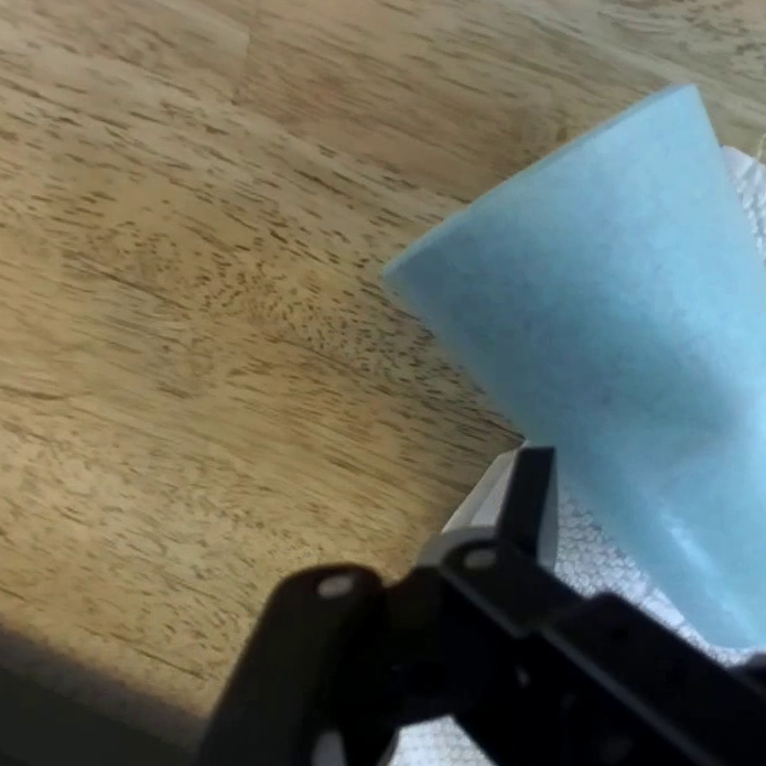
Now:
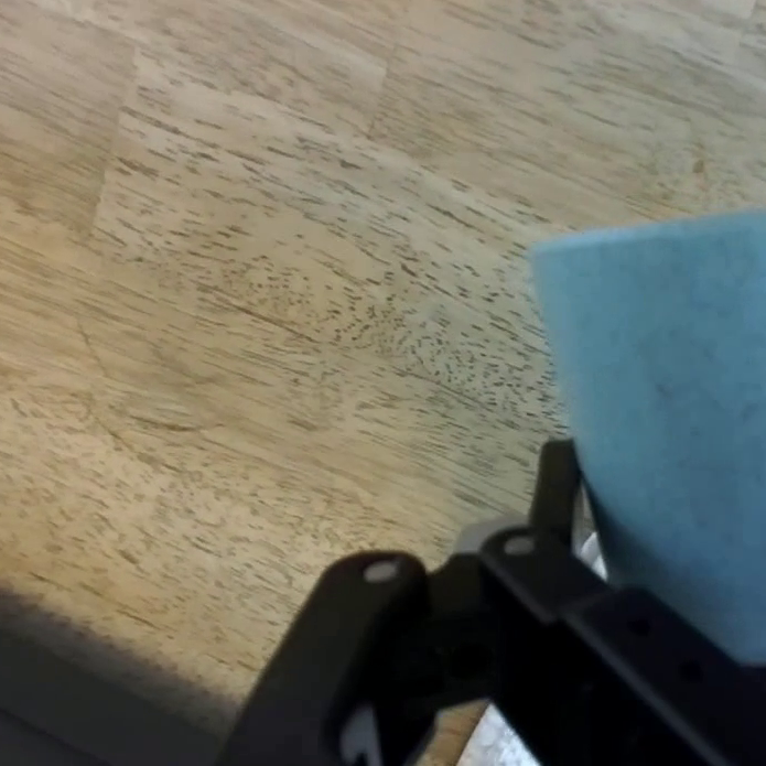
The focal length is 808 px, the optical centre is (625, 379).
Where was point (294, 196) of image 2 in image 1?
[160, 161]
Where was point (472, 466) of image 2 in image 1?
[346, 432]
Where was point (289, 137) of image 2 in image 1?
[152, 102]
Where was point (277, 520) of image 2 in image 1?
[149, 489]
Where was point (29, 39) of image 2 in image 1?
out of view
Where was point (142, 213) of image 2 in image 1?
[3, 178]
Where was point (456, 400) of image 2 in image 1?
[329, 366]
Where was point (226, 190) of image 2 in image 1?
[90, 154]
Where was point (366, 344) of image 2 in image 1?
[237, 310]
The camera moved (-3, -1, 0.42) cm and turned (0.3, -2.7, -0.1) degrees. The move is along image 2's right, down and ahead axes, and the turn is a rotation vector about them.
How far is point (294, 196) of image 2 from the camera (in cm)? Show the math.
In image 1: (160, 161)
Lens distortion: small
Without the rotation = (160, 161) rotated by (-0.3, 2.7, 0.1) degrees = (210, 170)
Parallax in x = 210 - 294 = -84 px
Pixels from centre = 210 - 625 = -415 px
Depth = (focal length * move right - pixels from centre * move ahead) / parallax = (808 * (-3) - (-415) * 0.42) / (-84) = (-2424 - (-174.3)) / (-84) = -2249.7 / (-84) = 26.8 cm
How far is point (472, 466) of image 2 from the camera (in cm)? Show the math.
In image 1: (346, 432)
Lens distortion: small
Without the rotation = (346, 432) rotated by (-0.3, 2.7, 0.1) degrees = (388, 435)
Parallax in x = 388 - 472 = -84 px
Pixels from centre = 388 - 625 = -237 px
Depth = (focal length * move right - pixels from centre * move ahead) / parallax = (808 * (-3) - (-237) * 0.42) / (-84) = (-2424 - (-99.54)) / (-84) = -2324.46 / (-84) = 27.7 cm
